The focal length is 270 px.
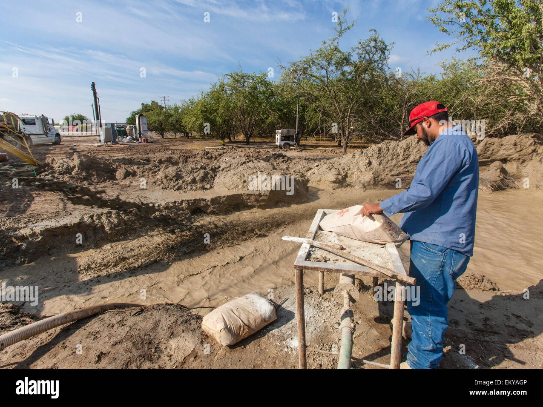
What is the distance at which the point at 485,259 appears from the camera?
479 cm

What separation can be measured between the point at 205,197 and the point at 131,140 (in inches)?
836

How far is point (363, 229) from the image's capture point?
2094 mm

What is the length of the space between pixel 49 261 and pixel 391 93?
16.2 metres

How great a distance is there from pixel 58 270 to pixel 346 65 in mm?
13693

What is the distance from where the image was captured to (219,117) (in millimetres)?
22025

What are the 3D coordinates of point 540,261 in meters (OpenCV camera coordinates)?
(4.68, 1.01, 4.74)

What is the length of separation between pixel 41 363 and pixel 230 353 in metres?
1.55

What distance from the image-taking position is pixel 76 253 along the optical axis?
437 cm

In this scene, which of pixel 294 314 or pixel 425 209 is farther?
pixel 294 314

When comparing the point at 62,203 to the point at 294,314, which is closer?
the point at 294,314

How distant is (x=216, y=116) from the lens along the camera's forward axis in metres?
22.2

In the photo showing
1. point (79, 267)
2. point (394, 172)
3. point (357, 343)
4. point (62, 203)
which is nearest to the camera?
point (357, 343)

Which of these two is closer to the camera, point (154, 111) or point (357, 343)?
point (357, 343)

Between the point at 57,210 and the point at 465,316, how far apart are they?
6.56m

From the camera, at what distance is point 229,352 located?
97.6 inches

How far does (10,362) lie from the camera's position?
2275mm

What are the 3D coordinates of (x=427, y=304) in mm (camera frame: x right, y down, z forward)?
(1179, 763, 2058)

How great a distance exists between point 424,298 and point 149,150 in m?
17.6

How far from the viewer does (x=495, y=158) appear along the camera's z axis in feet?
32.6

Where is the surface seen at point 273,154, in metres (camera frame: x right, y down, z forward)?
(0.09, -1.92, 10.57)

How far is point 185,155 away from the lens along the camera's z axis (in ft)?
31.6

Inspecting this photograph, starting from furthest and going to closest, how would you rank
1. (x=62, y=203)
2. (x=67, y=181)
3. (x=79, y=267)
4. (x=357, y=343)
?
(x=67, y=181) → (x=62, y=203) → (x=79, y=267) → (x=357, y=343)
